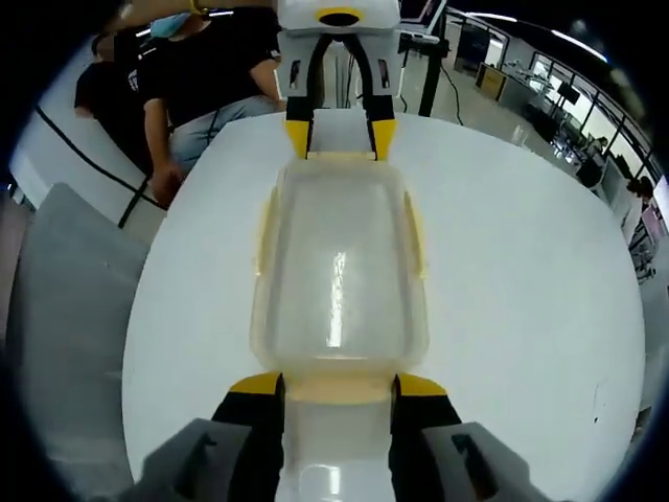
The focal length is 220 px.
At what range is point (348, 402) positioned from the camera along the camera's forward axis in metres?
0.11

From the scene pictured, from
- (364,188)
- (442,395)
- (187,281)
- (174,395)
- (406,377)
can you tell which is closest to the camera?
(442,395)

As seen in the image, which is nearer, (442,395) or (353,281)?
(442,395)

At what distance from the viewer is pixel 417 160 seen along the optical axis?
22.9cm

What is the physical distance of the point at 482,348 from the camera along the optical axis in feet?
0.45

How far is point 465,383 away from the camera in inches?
5.04

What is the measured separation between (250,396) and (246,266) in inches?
4.64

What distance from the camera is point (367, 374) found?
0.373 feet

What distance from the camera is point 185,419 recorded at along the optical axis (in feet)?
0.38

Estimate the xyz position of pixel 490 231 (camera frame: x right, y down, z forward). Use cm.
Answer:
(15.9, -3.9, 18.5)

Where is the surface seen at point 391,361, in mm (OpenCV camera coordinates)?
(37, 63, 137)

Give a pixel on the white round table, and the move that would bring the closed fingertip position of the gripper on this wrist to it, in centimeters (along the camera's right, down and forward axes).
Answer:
(523, 292), offset (17.0, -3.3, 2.9)

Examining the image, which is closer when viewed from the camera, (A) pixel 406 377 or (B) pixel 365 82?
(A) pixel 406 377

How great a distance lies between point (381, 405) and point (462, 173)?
0.869 feet

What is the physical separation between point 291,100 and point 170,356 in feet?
0.79

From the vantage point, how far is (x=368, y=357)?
139mm

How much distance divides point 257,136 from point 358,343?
0.994 feet

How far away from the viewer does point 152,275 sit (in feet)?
0.56

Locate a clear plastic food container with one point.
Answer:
[337,260]

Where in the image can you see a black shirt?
(200,73)
